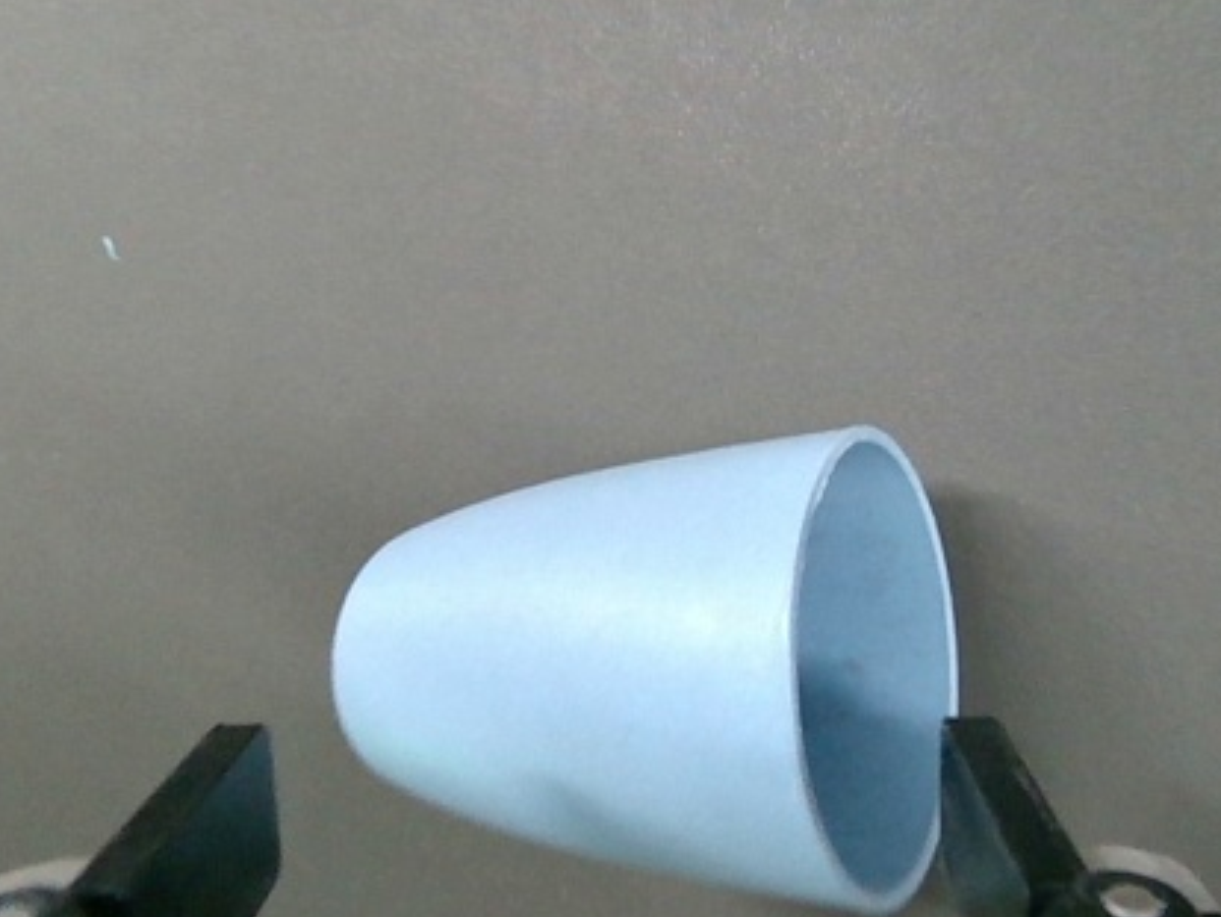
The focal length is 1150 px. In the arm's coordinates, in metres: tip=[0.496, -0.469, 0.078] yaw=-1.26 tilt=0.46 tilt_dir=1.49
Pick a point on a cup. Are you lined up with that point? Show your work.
Cup: pixel (679, 661)
Going straight down, the gripper lands at: (628, 786)
Error right in the picture ~ 0.011 m
Error up in the picture ~ 0.020 m
Picture right, in the arm's axes = (cos(yaw), sin(yaw)) = (cos(-1.26), sin(-1.26)) = (0.306, -0.952)
Picture up, in the arm's axes = (-sin(yaw), cos(yaw)) = (0.952, 0.306)
Move = error right * picture right + error up * picture up = 0.011 * (0.306, -0.952) + 0.020 * (0.952, 0.306) = (0.022, -0.004) m
Target = tip + move = (0.496, -0.469) + (0.022, -0.004) = (0.518, -0.473) m
Distance to move = sqrt(0.022**2 + (-0.004)**2) = 0.022 m
Lined up (within 0.02 m)? 0.022 >= 0.02, so no
